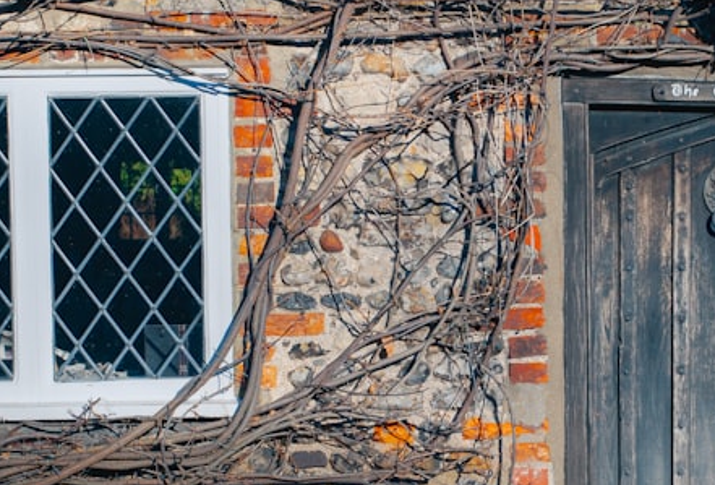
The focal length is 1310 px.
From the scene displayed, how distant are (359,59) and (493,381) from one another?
1.41 m

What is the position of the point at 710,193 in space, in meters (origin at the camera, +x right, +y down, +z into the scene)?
(1.48, -0.20, 5.46)

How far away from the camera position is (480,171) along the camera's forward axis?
531cm

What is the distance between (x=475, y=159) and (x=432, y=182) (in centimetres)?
20

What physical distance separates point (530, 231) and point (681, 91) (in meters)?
0.86

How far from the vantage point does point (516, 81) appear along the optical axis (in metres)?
5.31

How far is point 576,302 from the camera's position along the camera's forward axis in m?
5.38

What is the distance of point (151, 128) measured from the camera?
17.8 ft

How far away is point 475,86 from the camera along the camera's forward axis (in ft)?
17.4

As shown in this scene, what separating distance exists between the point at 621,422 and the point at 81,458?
2223 mm

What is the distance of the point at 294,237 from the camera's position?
17.4 ft

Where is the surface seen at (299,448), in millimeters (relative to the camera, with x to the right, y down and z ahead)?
(-236, 836, 5311)

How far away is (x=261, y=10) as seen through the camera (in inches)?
212

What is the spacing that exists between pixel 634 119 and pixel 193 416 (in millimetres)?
2190

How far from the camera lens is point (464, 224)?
5316mm

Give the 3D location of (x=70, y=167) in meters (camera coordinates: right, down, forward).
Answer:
(-1.16, -0.30, 5.44)

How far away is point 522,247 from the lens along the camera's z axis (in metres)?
5.22

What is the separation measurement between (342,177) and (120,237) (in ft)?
3.09
